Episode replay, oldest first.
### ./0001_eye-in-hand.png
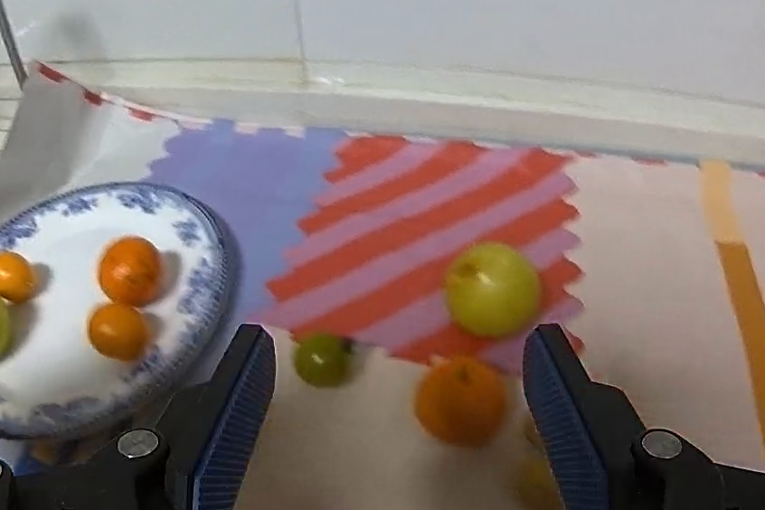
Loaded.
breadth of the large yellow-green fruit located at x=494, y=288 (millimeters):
49
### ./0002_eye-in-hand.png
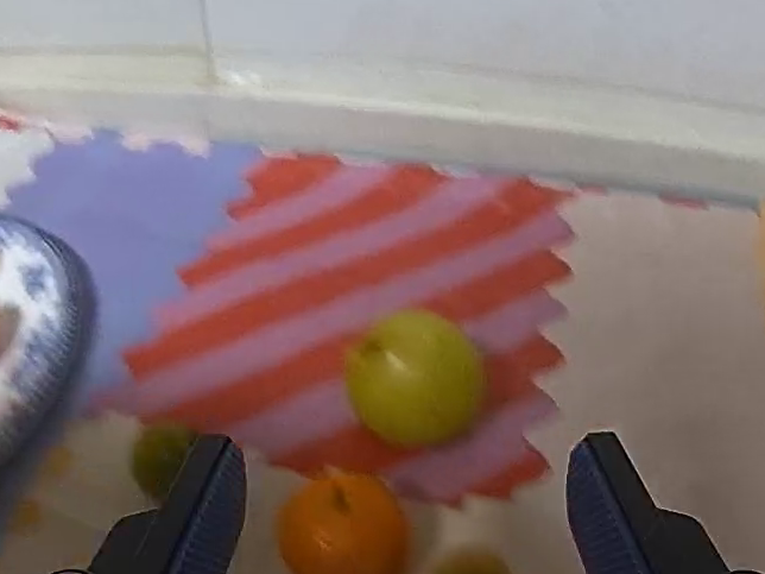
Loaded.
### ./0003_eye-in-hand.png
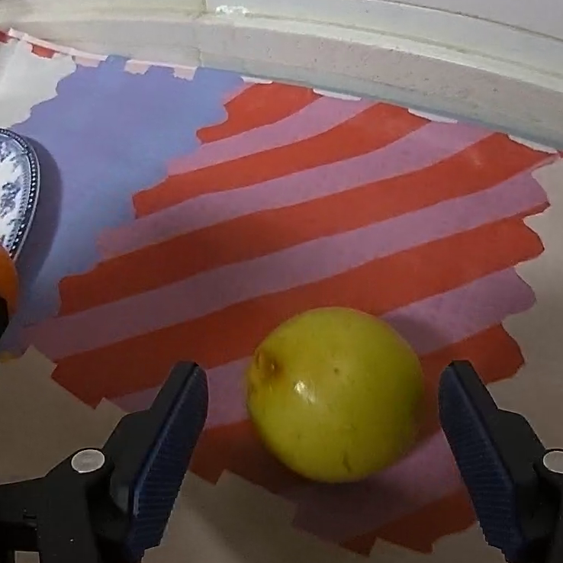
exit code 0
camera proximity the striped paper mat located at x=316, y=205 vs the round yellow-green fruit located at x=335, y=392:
round yellow-green fruit
